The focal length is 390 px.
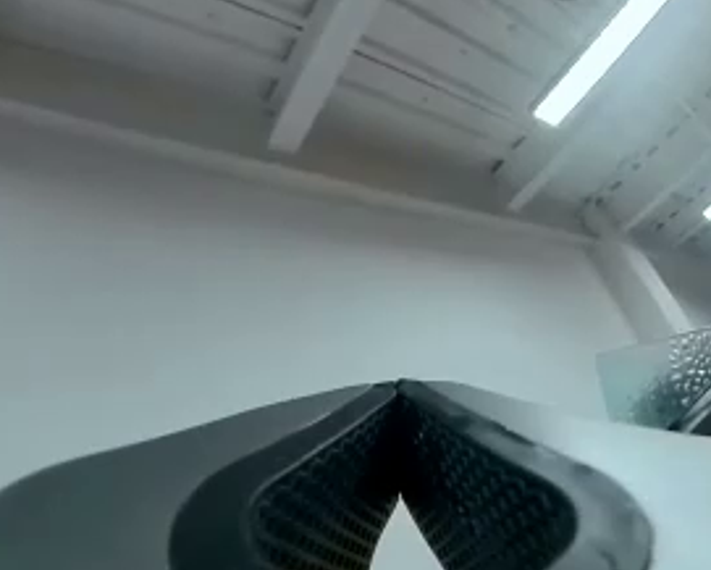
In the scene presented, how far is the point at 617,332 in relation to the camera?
2542 mm

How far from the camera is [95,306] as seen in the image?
1236 millimetres

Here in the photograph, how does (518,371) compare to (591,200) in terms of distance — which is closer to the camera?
(518,371)

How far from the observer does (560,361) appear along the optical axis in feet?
6.89

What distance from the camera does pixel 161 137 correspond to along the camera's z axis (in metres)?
1.60

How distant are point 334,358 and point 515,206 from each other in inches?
63.48

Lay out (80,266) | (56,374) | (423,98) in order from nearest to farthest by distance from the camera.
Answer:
1. (56,374)
2. (80,266)
3. (423,98)

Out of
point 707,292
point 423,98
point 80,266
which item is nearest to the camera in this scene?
point 80,266

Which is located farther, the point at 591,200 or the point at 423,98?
the point at 591,200

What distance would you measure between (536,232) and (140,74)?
2.57 metres

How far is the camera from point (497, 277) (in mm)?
2232

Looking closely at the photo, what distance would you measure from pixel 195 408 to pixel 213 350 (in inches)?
8.11

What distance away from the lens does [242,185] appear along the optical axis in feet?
5.76

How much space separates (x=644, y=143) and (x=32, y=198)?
3776 millimetres

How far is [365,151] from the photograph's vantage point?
207.3 centimetres

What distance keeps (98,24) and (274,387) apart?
62.14 inches

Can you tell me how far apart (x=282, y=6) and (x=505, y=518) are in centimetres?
176.2

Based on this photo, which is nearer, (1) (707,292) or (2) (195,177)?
(2) (195,177)

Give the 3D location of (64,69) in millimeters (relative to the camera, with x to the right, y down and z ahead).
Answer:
(-1317, -848, 1382)

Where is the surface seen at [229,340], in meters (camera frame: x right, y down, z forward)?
(-0.434, 0.199, 1.402)

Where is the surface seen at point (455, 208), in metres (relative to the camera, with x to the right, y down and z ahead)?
(0.577, -0.429, 2.222)

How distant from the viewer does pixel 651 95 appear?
2.10 m

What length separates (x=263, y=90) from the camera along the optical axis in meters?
1.67
